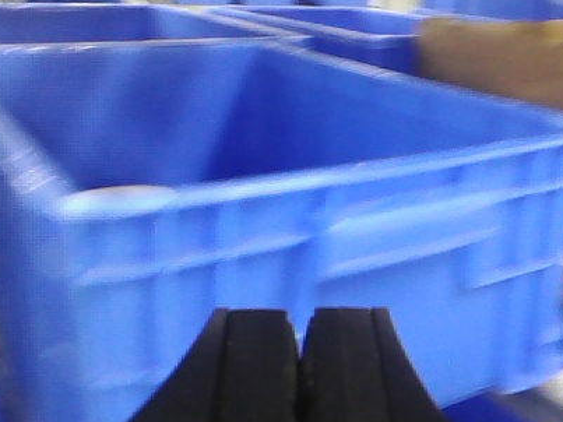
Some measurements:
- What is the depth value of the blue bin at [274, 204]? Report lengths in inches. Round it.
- ~11 in
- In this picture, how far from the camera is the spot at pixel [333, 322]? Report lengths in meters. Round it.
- ~0.11 m
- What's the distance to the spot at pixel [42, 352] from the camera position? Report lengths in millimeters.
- ~351 mm
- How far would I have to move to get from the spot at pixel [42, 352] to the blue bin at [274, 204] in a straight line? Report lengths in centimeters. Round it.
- ~15 cm
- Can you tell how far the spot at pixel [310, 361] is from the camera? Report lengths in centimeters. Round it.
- ~10 cm
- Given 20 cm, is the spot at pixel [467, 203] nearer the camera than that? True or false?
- false
